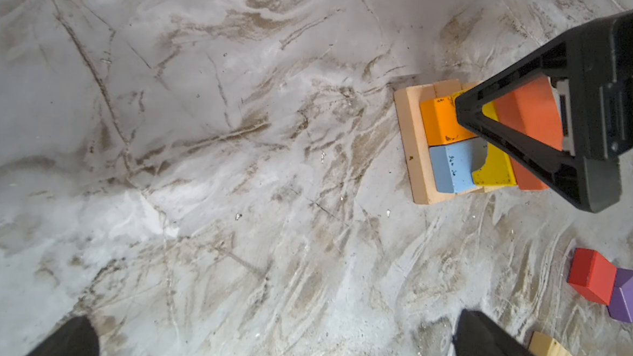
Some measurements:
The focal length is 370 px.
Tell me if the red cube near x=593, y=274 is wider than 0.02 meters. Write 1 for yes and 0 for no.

1

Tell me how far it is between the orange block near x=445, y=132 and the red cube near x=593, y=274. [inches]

around 7.3 inches

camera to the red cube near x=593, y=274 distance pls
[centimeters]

around 29.1 centimeters

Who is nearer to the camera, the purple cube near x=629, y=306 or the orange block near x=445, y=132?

the orange block

